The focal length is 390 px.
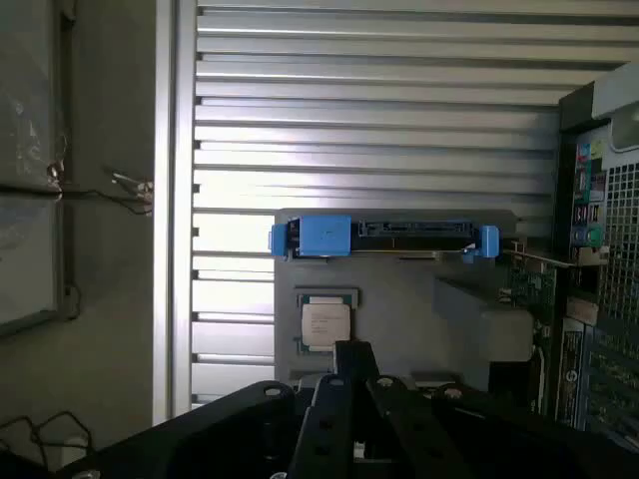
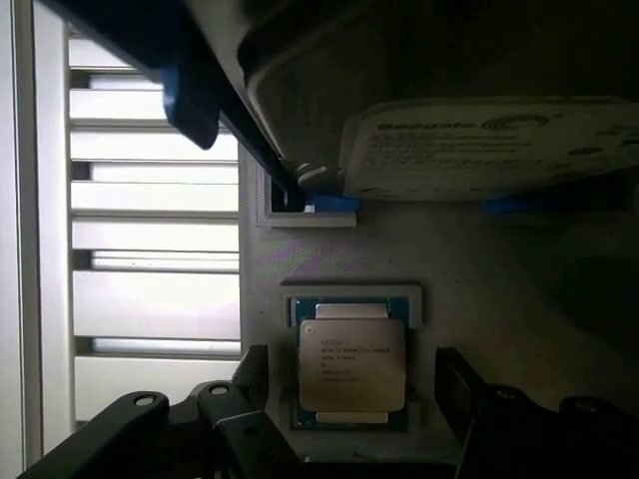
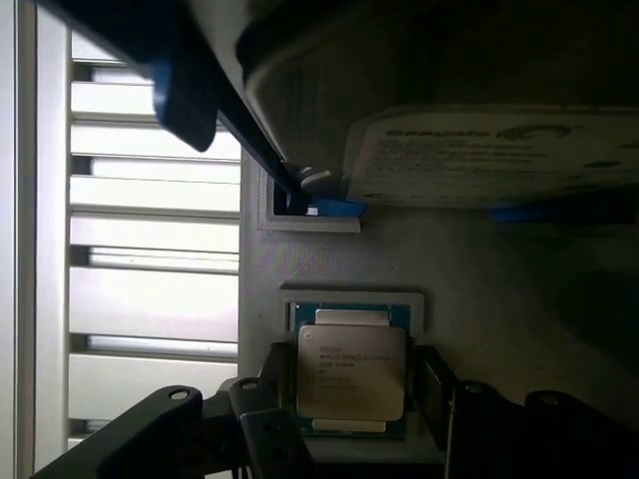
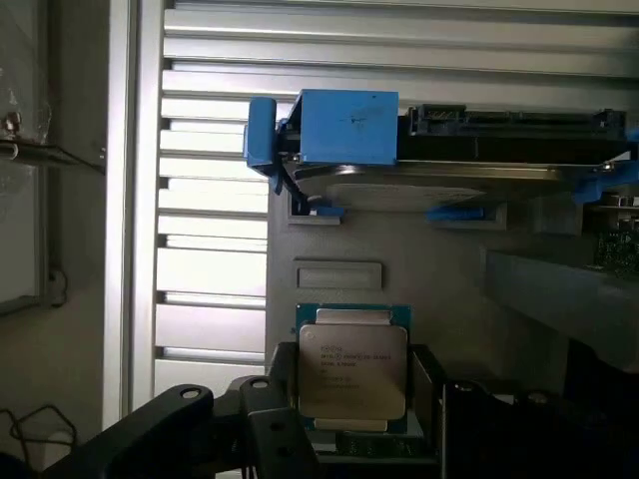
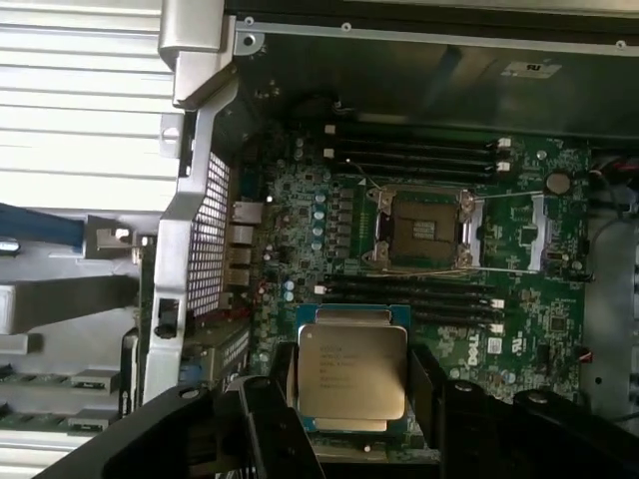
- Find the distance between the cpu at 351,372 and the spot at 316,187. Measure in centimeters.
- about 22.9 centimeters
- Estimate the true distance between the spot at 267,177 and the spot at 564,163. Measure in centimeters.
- about 26.5 centimeters
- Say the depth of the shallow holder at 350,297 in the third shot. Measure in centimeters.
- about 15.4 centimeters
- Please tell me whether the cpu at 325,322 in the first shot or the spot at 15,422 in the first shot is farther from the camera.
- the spot at 15,422 in the first shot
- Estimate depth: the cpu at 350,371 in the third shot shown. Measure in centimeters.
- about 14.9 centimeters
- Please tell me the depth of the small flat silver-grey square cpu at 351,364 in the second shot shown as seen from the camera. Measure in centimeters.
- about 15.4 centimeters
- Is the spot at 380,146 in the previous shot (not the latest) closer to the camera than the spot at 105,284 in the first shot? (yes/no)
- yes
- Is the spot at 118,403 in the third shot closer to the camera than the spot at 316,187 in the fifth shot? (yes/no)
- yes
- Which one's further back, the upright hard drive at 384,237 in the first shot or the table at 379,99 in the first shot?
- the table
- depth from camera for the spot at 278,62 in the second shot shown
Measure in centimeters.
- about 3.5 centimeters
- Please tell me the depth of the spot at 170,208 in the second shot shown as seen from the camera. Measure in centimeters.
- about 17.4 centimeters
